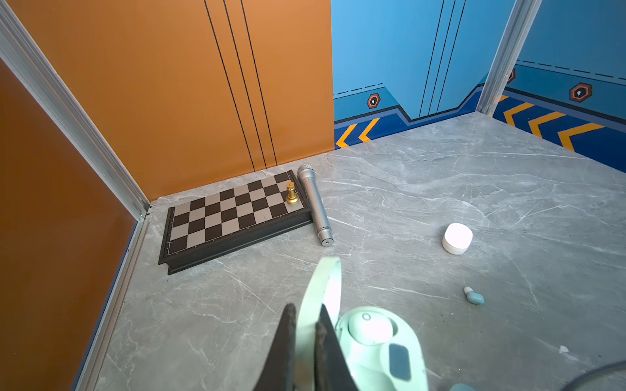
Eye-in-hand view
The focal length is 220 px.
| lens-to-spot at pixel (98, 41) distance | 43.5 centimetres. |
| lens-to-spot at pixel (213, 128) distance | 59.5 centimetres. |
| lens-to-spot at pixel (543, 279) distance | 35.6 centimetres. |
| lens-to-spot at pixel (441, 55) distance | 67.1 centimetres. |
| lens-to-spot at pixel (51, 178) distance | 41.3 centimetres. |
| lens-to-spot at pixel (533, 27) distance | 64.6 centimetres. |
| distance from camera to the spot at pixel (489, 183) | 52.5 centimetres. |
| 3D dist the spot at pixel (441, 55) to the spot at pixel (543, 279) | 61.1 centimetres. |
